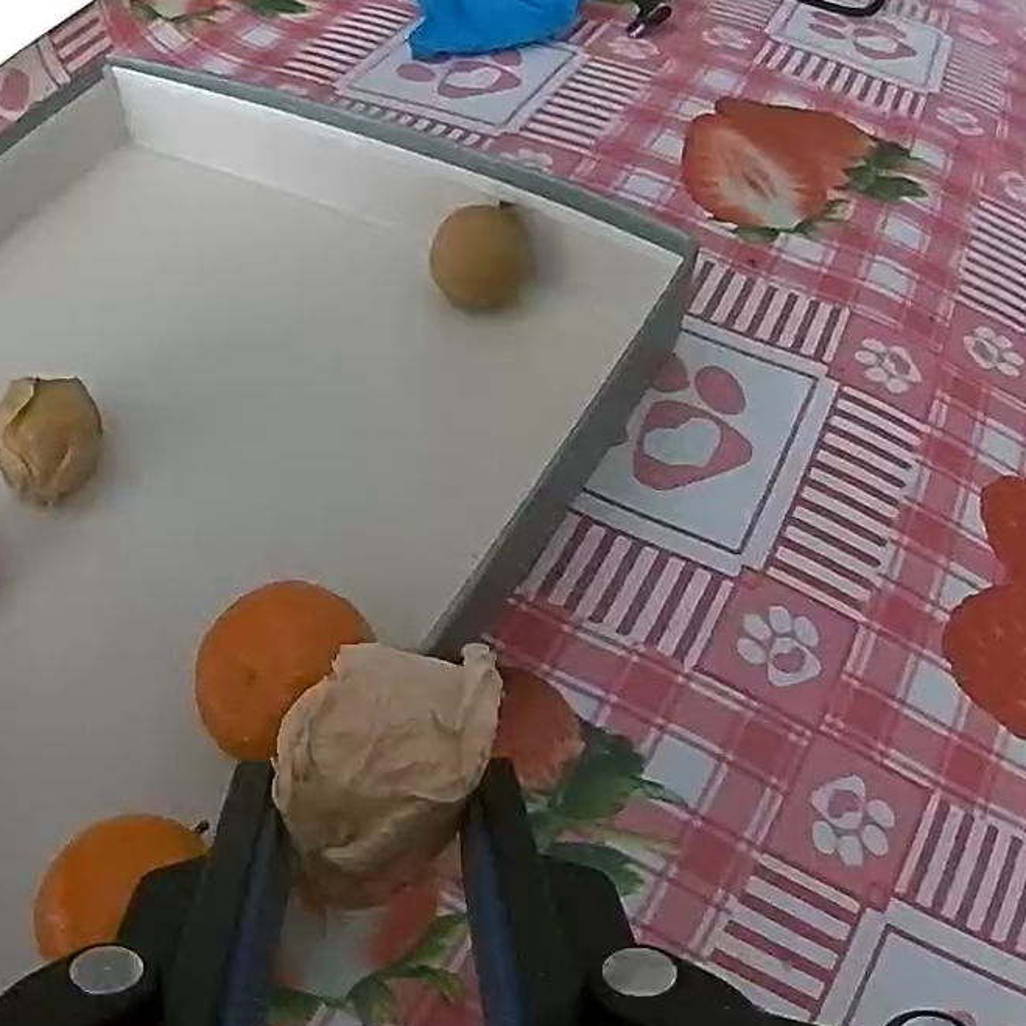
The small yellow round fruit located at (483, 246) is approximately 2.7 centimetres in width.
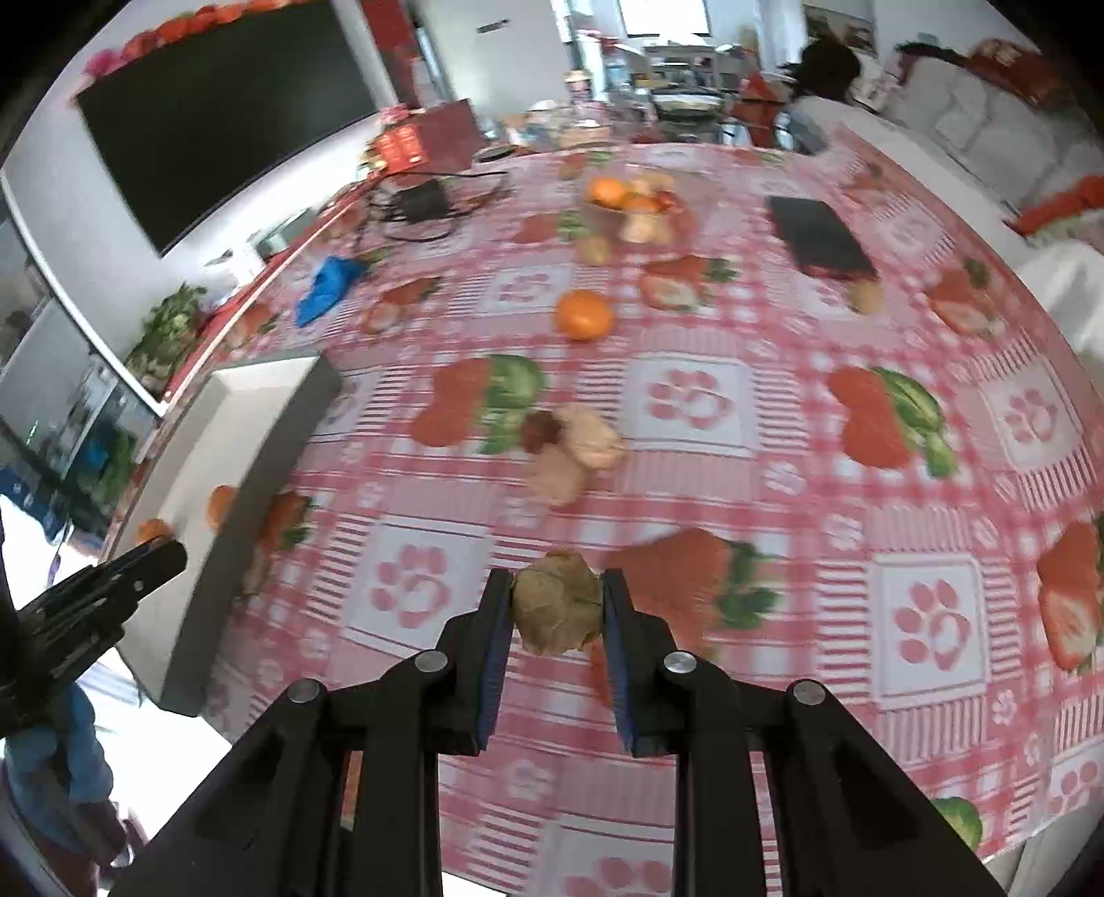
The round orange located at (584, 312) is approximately 3.6 centimetres in width.
